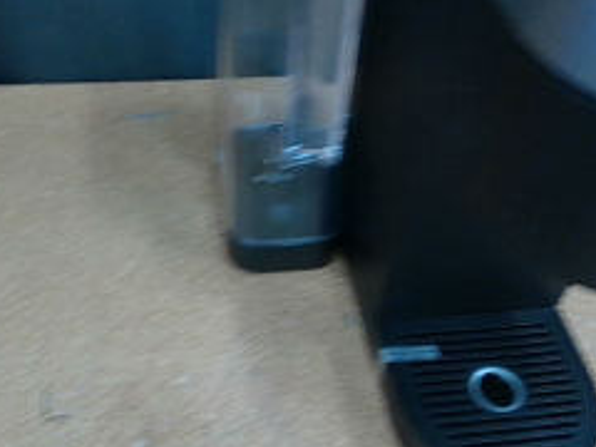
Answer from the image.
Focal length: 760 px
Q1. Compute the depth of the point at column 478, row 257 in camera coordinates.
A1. 0.420 m

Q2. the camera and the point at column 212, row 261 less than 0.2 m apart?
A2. no

